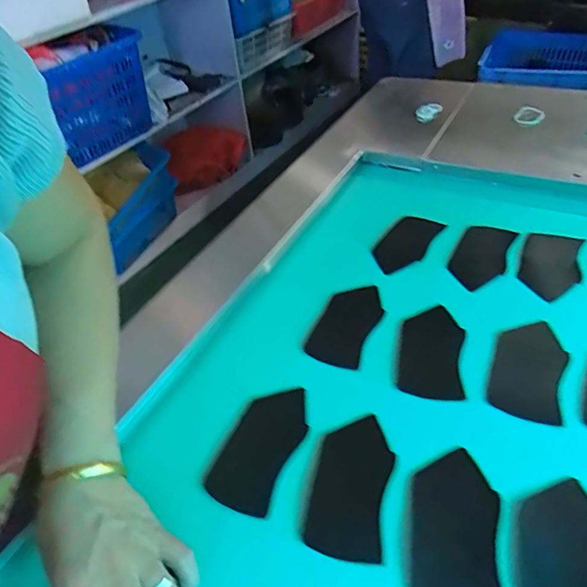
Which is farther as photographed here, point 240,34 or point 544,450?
point 240,34

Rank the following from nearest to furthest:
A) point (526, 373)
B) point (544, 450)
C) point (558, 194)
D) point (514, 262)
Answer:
point (544, 450) → point (526, 373) → point (514, 262) → point (558, 194)

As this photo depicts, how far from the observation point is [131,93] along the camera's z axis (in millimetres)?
1641

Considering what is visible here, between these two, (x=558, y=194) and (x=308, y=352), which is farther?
(x=558, y=194)

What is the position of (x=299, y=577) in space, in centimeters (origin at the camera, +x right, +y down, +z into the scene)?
(0.5, 22.1, 37.4)

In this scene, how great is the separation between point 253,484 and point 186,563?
0.312ft

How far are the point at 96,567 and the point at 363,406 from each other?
0.873 ft

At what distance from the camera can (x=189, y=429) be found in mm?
469

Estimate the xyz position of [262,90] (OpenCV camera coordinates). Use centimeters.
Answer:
(-15.9, -105.3, 245.4)

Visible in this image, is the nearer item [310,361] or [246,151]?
[310,361]

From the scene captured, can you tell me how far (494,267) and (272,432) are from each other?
1.184 ft

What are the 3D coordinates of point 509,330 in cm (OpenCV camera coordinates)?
(24.7, 4.2, 54.4)

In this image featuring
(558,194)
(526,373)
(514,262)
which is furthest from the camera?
(558,194)

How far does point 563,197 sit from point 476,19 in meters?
2.204

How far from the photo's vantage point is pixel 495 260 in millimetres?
625

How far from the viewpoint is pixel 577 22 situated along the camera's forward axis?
7.210 feet

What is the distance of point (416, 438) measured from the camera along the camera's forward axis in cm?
44.4

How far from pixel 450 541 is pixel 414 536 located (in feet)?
0.091

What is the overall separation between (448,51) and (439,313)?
72.66 inches

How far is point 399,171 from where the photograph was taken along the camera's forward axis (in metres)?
0.809

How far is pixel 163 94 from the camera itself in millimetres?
2023

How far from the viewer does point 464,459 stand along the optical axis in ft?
1.412

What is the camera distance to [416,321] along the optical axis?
568mm
